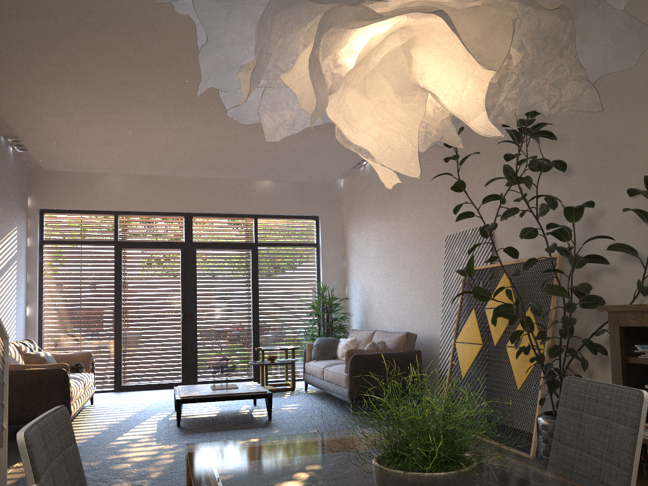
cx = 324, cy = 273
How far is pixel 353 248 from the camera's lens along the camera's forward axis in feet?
31.5

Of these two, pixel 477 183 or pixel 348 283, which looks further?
pixel 348 283

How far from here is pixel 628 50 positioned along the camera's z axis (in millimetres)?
1299

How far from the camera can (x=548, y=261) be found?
15.6 ft

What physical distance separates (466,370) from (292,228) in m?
5.22

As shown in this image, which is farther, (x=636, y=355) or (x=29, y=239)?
(x=29, y=239)

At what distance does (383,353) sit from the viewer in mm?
6553

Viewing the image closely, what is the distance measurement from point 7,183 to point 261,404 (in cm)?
450

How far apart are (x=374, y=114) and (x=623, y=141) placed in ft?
11.5

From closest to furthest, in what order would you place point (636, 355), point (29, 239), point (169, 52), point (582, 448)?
point (582, 448)
point (636, 355)
point (169, 52)
point (29, 239)

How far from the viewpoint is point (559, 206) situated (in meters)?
4.62

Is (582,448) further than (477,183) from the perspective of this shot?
No

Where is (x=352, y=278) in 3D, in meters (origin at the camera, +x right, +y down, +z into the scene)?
(0.50, 0.07, 9.64)

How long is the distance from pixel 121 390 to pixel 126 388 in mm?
80

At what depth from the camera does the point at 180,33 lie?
448 cm

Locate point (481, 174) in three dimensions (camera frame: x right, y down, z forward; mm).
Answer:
(1614, -1021, 5750)

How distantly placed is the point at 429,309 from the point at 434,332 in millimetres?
304

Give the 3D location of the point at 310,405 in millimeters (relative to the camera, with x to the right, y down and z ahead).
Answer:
(-172, 1673, 7096)

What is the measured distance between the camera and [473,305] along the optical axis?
18.5 ft

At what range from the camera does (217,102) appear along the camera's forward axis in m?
5.93

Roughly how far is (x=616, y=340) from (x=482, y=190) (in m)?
2.57

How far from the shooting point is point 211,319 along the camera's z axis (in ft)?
31.1

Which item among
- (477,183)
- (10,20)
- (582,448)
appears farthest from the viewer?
(477,183)
